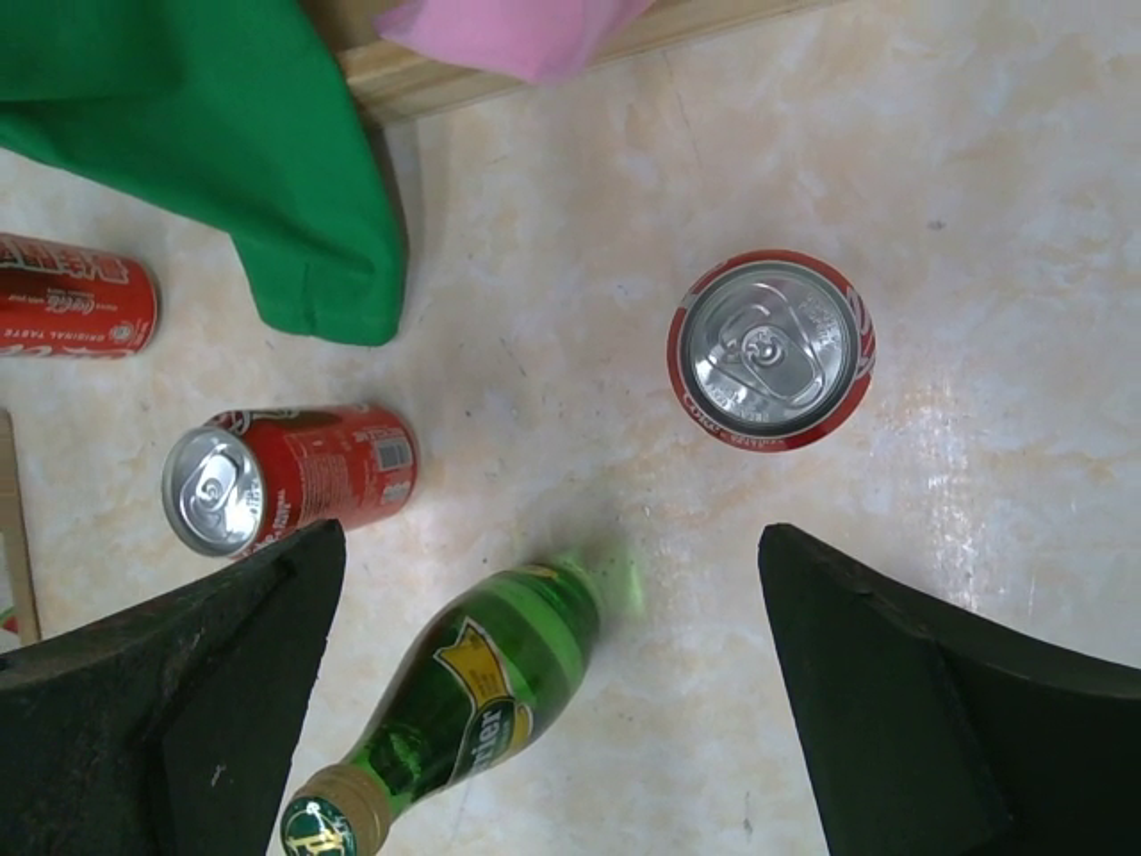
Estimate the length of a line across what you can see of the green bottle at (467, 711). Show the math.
True span ≈ 5.6 cm
Opposite edges: (403, 660), (518, 752)
Span in pixels = √((518 - 403)² + (752 - 660)²) = 147 px
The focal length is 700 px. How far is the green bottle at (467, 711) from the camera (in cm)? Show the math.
Depth = focal length × true span / span in pixels = 700 × 5.6 / 147 = 26.7 cm
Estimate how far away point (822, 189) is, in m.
0.31
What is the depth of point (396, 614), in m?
0.39
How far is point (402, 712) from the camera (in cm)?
23.1
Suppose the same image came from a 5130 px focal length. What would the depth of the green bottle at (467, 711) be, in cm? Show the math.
Depth = focal length × true span / span in pixels = 5130 × 5.6 / 147 = 195.4 cm
